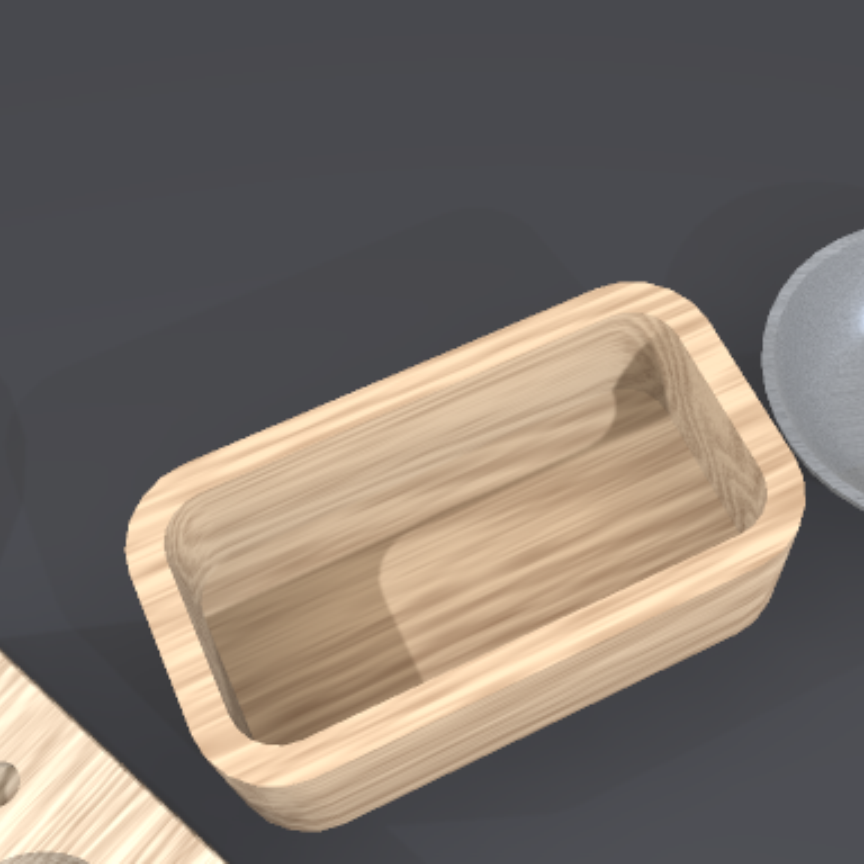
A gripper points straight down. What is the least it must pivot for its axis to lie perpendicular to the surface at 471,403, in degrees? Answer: 90
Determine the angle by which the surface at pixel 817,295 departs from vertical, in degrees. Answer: 26
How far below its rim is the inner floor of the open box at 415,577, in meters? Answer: 0.040
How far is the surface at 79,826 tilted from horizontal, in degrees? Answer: 0
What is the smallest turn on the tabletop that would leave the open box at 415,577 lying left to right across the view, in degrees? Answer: 24
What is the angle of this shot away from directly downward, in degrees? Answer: 27
